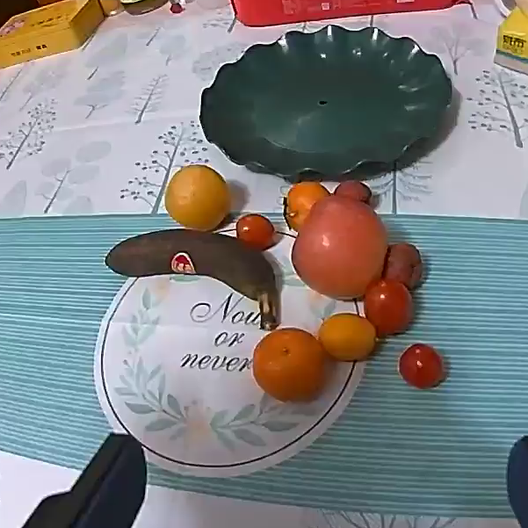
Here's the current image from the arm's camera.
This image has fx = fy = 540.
how wide the large pink apple at 341,242 is? Use a full sentence. To fit around the large pink apple at 341,242, the fingers should spread 59 millimeters.
Which of the blackened banana at 170,250 and the yellow box at 39,32 is at the front, depth-wise? Use a full sentence. Measured from the camera, the closer of the blackened banana at 170,250 and the yellow box at 39,32 is the blackened banana.
Which is nearer in depth, the dark green scalloped plate at 331,100 or the large pink apple at 341,242? Use a full sentence. Comparing how far the dark green scalloped plate at 331,100 and the large pink apple at 341,242 are from the camera, the nearer is the large pink apple.
